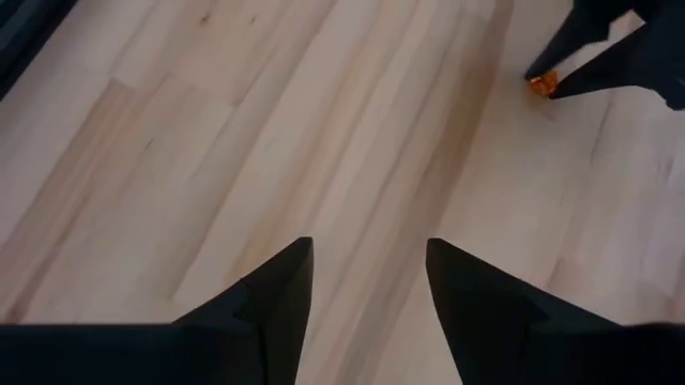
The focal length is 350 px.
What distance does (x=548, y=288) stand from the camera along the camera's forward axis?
11.01 inches

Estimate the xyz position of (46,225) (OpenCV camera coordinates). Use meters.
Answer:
(-0.167, 0.016, 0.192)

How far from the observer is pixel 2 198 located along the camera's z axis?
18.8cm

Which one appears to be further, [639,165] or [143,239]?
[639,165]

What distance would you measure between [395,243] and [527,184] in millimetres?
127

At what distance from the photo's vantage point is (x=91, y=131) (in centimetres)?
20.3

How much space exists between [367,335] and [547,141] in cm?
21.9

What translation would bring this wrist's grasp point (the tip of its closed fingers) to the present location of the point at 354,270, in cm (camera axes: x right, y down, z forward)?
(-0.3, 3.2, 12.8)

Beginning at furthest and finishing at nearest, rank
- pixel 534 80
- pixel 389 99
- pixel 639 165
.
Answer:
1. pixel 639 165
2. pixel 534 80
3. pixel 389 99

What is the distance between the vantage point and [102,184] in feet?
0.660

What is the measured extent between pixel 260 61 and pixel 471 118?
0.165 m

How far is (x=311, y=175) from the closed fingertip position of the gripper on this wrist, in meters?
0.134

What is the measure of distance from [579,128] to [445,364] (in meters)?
0.233

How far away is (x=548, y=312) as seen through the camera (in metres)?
0.062

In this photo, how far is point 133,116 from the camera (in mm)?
209

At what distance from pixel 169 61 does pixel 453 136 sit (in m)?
0.205

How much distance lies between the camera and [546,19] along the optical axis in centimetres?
30.6

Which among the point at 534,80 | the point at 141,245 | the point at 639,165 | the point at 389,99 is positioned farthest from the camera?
the point at 639,165

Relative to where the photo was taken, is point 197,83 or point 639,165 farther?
point 639,165

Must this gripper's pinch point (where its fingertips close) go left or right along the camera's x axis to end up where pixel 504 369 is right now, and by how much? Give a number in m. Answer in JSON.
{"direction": "right", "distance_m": 0.021}

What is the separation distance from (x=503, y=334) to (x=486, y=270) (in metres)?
0.019

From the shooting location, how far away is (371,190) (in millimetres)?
246

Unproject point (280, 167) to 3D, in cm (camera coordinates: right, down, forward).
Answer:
(-4.3, -1.9, 23.1)

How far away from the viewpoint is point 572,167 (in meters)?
0.298

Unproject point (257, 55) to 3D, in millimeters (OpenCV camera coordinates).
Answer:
(-59, -95, 234)

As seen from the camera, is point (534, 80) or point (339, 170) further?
point (534, 80)

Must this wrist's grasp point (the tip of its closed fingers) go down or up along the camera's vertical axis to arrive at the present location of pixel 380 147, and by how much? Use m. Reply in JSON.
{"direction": "up", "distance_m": 0.054}
